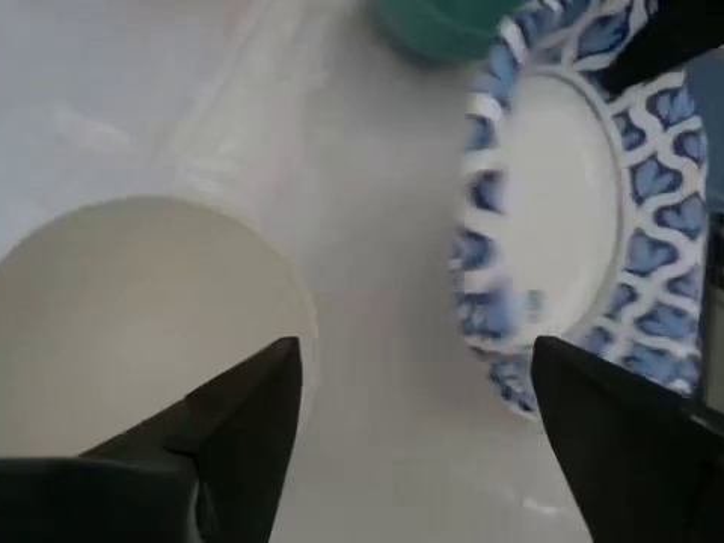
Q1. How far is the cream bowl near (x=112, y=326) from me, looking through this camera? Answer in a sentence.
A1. The cream bowl near (x=112, y=326) sits about 28.6 centimetres away.

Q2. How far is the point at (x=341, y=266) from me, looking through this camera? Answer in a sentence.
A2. The point at (x=341, y=266) sits about 37.1 centimetres away.

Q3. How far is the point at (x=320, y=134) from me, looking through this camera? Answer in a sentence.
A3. The point at (x=320, y=134) sits about 39.0 centimetres away.

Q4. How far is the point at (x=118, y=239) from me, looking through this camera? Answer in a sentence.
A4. The point at (x=118, y=239) sits about 25.8 centimetres away.

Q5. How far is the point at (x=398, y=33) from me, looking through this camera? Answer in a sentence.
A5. The point at (x=398, y=33) sits about 38.5 centimetres away.

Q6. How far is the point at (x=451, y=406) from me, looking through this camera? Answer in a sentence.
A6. The point at (x=451, y=406) sits about 36.7 centimetres away.

